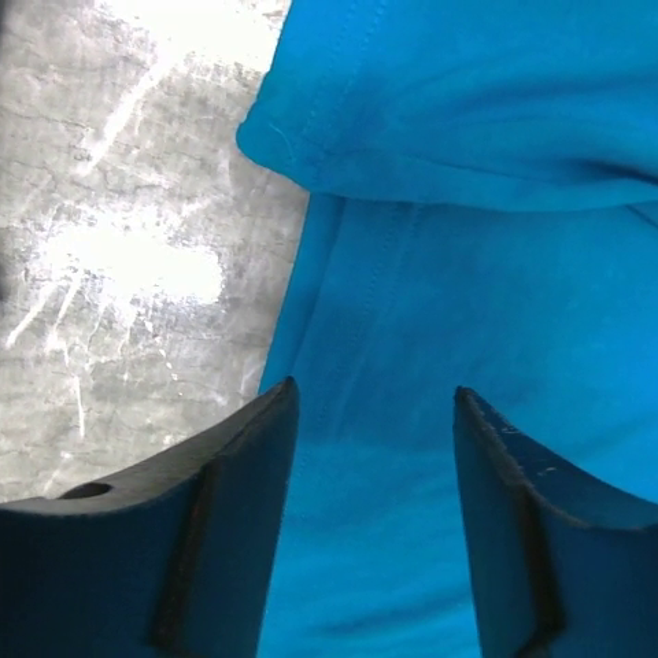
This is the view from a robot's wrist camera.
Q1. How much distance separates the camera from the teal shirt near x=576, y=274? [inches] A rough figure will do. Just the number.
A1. 7

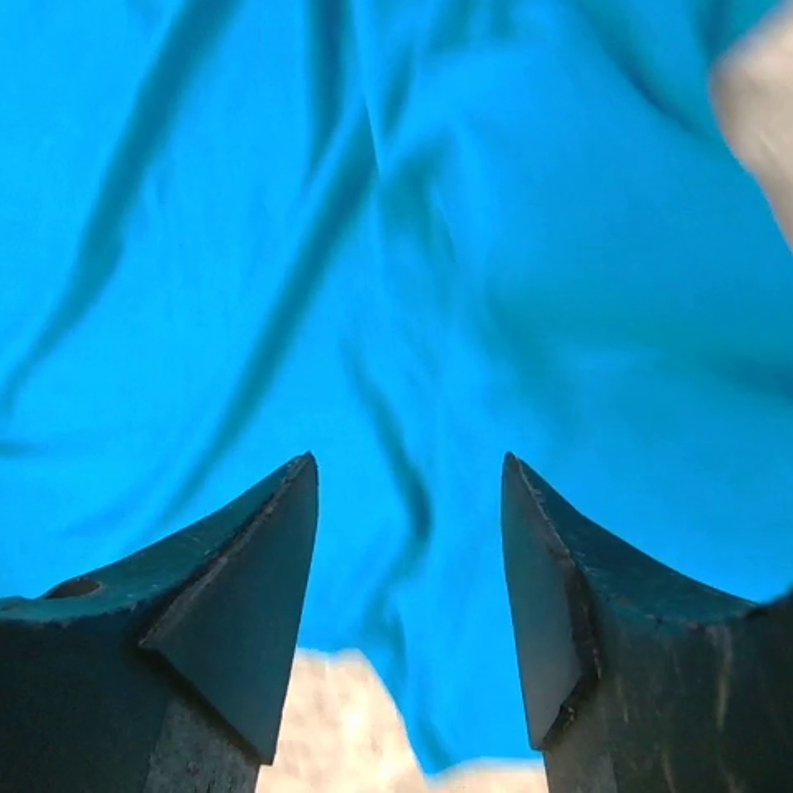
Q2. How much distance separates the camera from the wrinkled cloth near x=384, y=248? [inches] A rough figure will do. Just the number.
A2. 9

